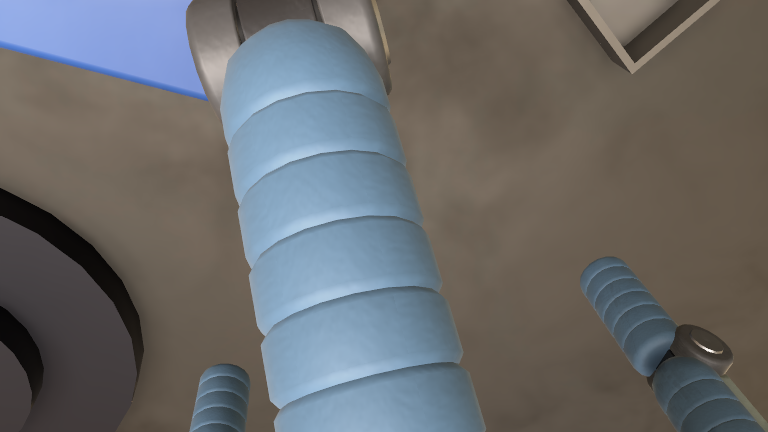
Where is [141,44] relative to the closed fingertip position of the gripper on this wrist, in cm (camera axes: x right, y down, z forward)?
(-8.4, -6.5, 3.5)

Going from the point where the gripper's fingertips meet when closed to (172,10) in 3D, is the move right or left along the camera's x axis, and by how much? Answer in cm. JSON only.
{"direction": "left", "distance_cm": 7.2}

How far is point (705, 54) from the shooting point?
0.259 m

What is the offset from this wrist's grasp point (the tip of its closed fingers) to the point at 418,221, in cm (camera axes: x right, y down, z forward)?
(0.3, -0.5, -12.3)

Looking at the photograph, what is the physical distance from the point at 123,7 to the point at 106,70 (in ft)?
0.077

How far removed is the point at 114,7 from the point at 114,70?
0.072 feet

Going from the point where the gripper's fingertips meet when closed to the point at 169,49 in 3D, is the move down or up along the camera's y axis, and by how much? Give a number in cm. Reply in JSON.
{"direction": "up", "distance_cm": 6.4}

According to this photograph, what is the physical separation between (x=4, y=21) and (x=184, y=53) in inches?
2.26

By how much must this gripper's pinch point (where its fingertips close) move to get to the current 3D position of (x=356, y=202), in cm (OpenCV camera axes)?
(-0.2, -0.7, -12.9)

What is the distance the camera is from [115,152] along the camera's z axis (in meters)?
0.249

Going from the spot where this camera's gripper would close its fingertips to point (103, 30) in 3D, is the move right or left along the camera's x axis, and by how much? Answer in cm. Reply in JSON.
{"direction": "left", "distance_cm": 9.6}

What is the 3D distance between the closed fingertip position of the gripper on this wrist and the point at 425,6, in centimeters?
10.5

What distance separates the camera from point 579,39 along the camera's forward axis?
249 millimetres

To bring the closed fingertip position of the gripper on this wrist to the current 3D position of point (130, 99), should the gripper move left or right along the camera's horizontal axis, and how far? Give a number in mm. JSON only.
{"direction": "left", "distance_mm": 99}

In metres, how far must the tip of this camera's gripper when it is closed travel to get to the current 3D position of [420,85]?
0.096

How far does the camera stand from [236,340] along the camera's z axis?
0.307 meters

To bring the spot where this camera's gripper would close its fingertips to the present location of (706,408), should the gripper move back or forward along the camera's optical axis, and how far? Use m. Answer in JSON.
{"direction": "back", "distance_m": 0.038}

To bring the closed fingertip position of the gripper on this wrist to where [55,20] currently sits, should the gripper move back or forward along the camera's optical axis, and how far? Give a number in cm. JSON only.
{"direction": "forward", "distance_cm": 2.8}

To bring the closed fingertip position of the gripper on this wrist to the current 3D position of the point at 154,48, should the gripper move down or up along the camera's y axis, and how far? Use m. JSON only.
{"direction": "up", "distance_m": 0.064}

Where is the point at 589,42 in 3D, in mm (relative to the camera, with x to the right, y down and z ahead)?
(84, -71, 250)
